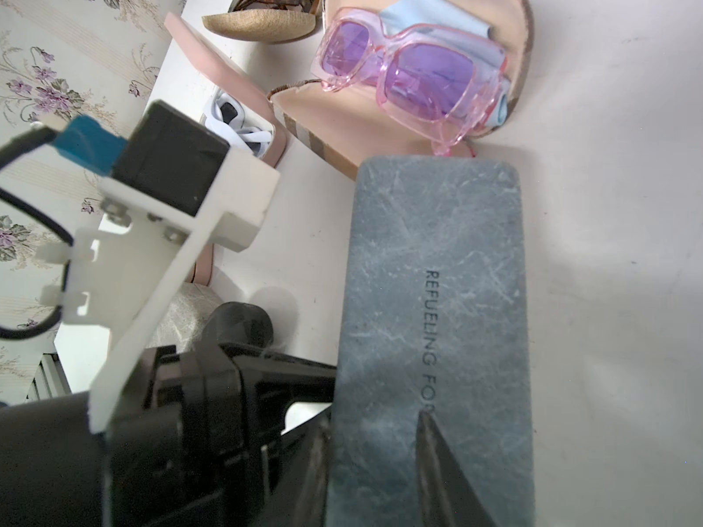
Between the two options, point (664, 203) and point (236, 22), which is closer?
point (664, 203)

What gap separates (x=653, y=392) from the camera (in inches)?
3.86

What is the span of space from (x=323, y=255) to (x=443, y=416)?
123mm

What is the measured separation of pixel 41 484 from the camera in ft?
0.243

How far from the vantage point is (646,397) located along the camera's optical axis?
0.099m

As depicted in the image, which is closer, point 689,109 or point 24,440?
point 24,440

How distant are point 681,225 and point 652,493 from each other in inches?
3.40

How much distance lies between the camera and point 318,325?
18.7 cm

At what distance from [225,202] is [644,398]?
0.522ft

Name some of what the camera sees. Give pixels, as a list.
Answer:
- grey felt-covered rectangular glasses case (389, 296)

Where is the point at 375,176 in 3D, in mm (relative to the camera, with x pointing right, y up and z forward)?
(10, 34, 125)

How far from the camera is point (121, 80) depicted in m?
0.585

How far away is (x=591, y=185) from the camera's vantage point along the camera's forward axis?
119 millimetres

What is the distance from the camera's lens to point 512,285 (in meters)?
0.103

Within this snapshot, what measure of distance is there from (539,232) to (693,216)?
0.155ft

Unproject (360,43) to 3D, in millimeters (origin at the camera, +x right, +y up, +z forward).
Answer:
(6, 119, 170)

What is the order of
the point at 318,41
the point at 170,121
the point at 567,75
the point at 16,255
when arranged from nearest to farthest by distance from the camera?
1. the point at 170,121
2. the point at 567,75
3. the point at 318,41
4. the point at 16,255

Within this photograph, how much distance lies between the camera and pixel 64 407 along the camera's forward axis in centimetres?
8.4
